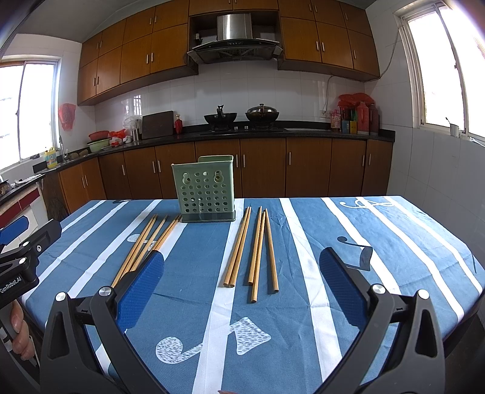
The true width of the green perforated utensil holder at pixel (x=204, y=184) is 13 centimeters.
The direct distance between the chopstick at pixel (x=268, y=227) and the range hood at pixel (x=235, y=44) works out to 165 centimeters.
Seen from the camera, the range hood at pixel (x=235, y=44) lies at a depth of 124 centimeters.
